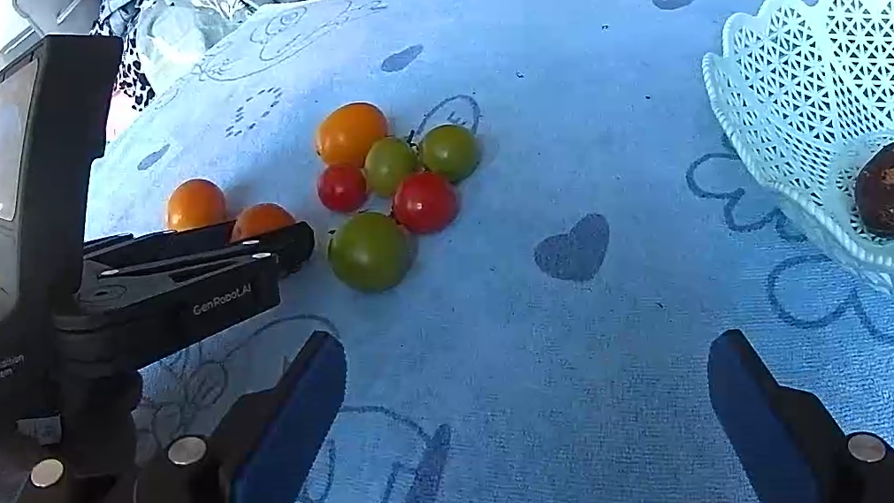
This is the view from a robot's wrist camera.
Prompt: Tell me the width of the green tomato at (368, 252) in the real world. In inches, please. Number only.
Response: 1.4

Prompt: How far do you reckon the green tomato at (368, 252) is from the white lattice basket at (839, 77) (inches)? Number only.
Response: 9.5

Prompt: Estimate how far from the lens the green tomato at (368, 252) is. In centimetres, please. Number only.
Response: 22.1

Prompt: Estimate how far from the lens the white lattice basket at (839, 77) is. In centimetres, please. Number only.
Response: 23.7

